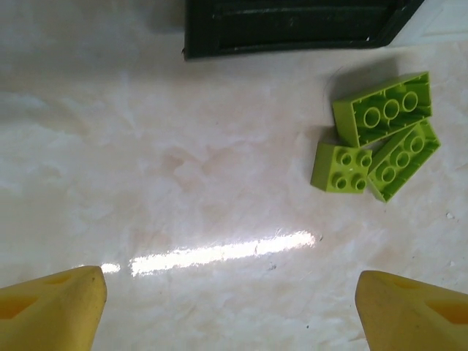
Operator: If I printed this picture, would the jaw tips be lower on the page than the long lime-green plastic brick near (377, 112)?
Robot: yes
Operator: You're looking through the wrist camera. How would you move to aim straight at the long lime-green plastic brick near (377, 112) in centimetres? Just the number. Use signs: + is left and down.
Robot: -9.6, -2.8
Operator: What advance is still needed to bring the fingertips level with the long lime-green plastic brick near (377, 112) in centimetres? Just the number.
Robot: 11.8
